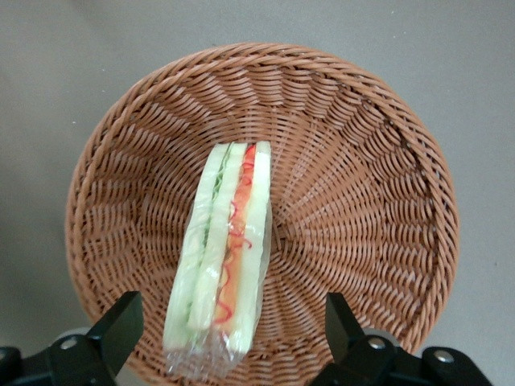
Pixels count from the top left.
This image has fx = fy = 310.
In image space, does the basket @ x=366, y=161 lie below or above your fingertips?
Above
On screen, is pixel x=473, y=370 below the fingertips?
Yes
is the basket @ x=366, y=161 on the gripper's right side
Yes
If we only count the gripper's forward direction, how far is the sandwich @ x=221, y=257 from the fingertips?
22 mm
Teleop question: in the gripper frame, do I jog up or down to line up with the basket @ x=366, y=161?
Up
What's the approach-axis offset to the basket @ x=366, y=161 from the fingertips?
111 mm
